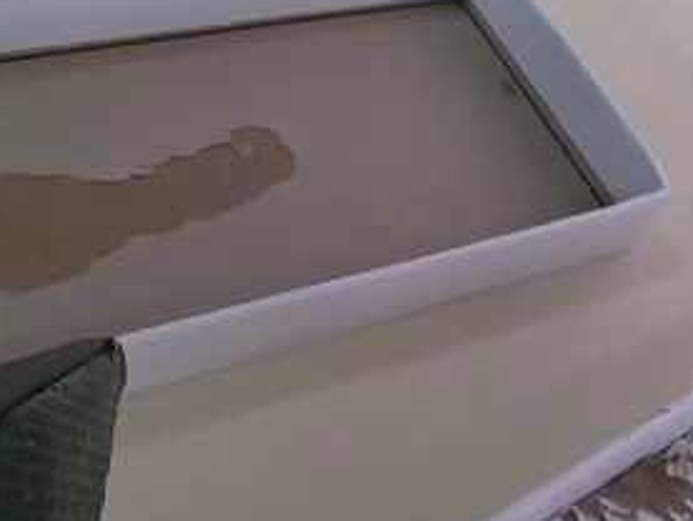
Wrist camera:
[INFO] depth at point (486, 339) (mm): 224
[INFO] point (556, 494) distance from lens (mm): 190
[INFO] 3D distance between point (556, 494) and point (666, 194) (mm): 86
